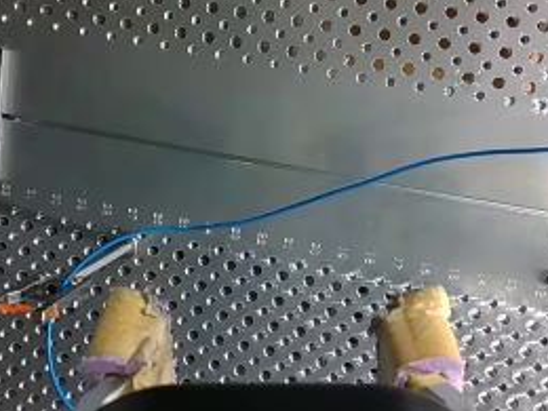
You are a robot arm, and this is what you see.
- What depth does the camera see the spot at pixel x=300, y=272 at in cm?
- about 46.5 cm
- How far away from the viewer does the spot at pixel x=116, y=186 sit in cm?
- about 47.2 cm
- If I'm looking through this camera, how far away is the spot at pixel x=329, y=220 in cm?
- about 45.6 cm
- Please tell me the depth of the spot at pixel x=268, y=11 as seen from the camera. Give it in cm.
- about 44.2 cm
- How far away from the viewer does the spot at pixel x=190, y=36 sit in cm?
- about 44.9 cm
